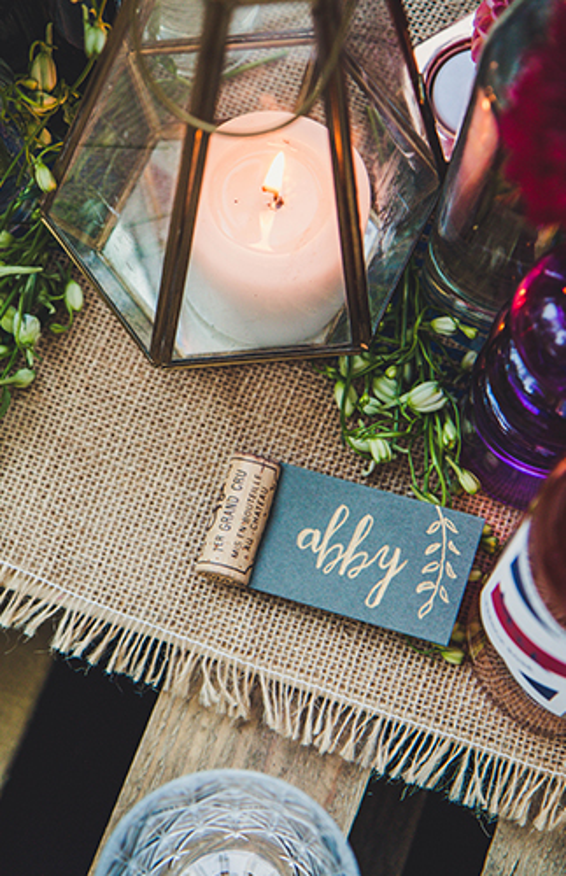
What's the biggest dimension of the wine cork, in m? Approximately 0.05 meters
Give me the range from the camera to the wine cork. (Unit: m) Approximately 0.37 meters
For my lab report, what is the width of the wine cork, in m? Approximately 0.02 meters
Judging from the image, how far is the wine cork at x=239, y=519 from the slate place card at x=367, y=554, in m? Approximately 0.05 meters
